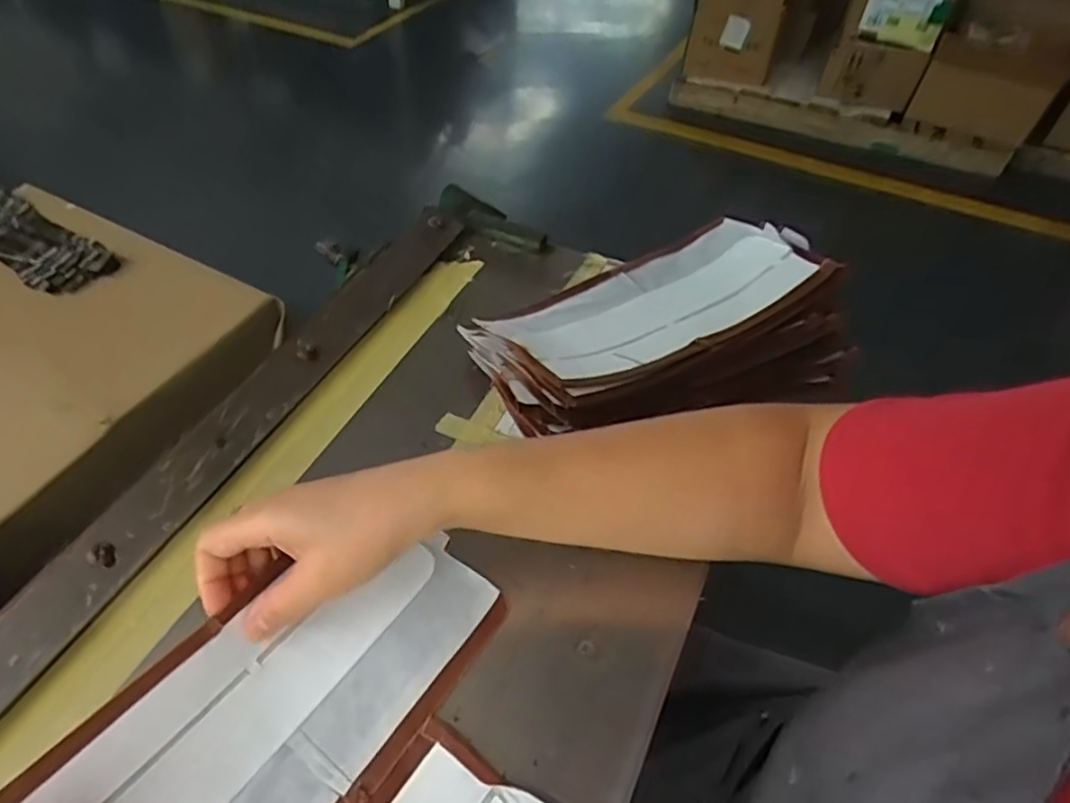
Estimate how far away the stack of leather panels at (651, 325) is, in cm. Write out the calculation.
Edge pixels: (456, 330), (841, 280)
True size: about 26.8 cm
Apparent size = sqrt((841 - 456)^2 + (330 - 280)^2) = 388 px
Focal length: about 670 px
Depth = focal length * true size / apparent size = 670 * 26.8 / 388 = 46.3 cm
